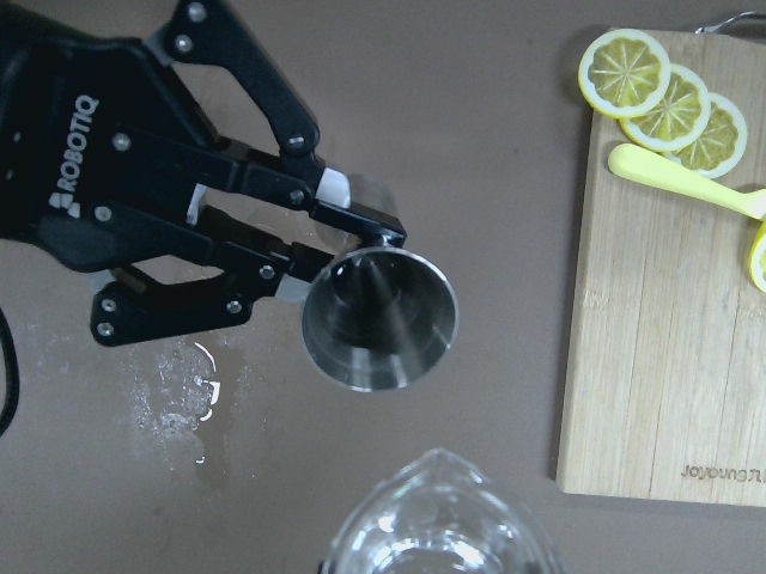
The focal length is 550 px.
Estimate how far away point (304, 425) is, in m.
0.418
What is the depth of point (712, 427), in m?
0.396
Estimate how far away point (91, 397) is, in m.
0.419
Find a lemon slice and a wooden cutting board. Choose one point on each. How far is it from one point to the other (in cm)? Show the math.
Lemon slice: at (713, 154), depth ≈ 37.3 cm
Wooden cutting board: at (663, 421), depth ≈ 39.6 cm
Gap across the image ≈ 18.7 cm
Depth gap = 39.6 - 37.3 = 2.3 cm
Straight-line distance = √(gap across the image² + depth gap²) = √(18.7² + 2.3²) = 18.8 cm
